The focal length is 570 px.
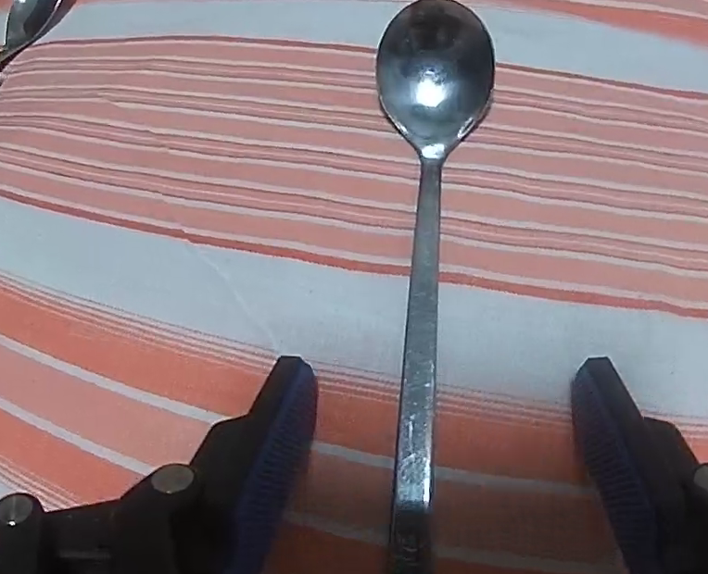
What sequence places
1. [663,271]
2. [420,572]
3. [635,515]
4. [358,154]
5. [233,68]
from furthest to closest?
[233,68] → [358,154] → [663,271] → [420,572] → [635,515]

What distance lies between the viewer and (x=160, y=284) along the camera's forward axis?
0.15 metres

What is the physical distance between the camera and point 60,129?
18.7 centimetres

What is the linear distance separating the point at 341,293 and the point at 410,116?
0.06 m

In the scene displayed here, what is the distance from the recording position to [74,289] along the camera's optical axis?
15.4 cm

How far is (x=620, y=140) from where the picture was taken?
0.15m

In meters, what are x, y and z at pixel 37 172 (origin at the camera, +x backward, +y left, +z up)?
(-0.178, 0.114, 0.036)

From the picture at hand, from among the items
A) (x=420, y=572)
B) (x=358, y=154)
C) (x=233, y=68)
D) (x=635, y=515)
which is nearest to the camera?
(x=635, y=515)

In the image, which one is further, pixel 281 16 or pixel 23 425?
pixel 281 16

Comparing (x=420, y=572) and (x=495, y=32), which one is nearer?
(x=420, y=572)

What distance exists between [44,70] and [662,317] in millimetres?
248

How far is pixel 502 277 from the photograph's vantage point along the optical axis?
13.8 cm

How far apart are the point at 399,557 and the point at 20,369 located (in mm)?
113

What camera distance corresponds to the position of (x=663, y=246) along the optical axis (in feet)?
0.44

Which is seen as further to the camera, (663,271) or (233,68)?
(233,68)

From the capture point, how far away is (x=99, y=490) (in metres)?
0.12

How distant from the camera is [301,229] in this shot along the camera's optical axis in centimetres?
15.3

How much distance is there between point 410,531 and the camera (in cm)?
11.3

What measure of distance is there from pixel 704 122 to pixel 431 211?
9.5cm

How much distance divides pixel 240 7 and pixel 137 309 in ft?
0.43

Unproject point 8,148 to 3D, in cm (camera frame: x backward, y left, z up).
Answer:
(-18.7, 13.6, 4.8)

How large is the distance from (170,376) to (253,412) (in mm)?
45

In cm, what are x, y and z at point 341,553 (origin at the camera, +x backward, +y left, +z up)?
(-11.4, 0.4, -5.8)
